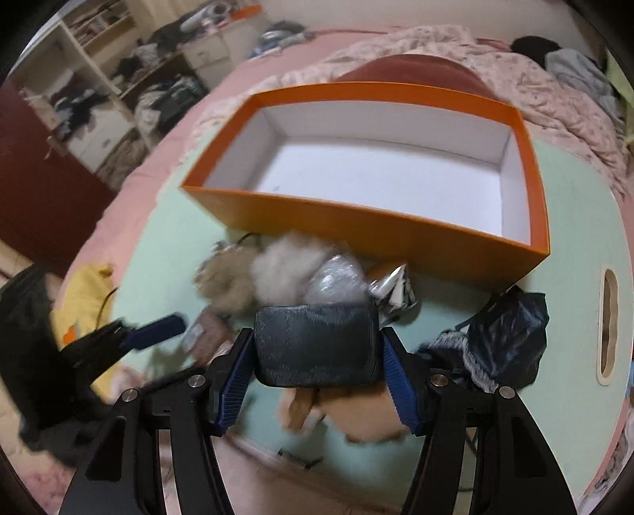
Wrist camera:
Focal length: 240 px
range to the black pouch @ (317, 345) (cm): 10.1
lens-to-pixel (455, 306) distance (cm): 14.1
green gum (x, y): not in the image
